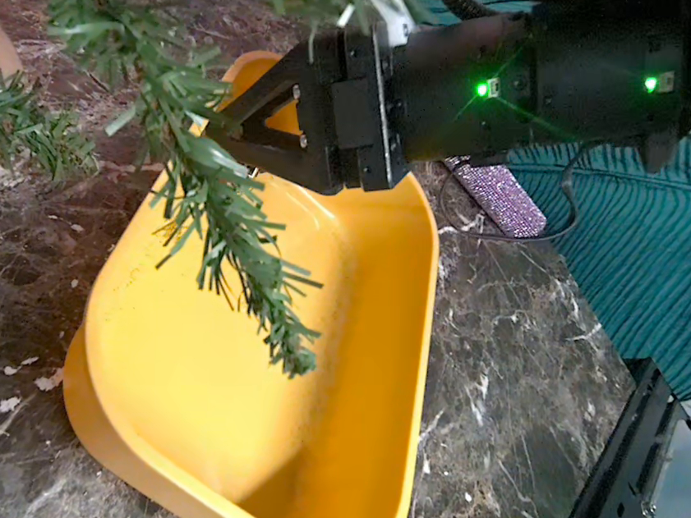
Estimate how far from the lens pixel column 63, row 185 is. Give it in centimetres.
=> 26.6 cm
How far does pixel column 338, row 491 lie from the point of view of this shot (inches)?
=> 10.8 in
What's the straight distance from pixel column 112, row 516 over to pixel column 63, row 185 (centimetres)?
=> 15.4 cm
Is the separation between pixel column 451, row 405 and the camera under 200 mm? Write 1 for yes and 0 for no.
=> 0
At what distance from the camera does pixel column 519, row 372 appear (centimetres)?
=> 49.9 cm
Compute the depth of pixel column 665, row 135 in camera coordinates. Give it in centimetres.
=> 22.4 cm
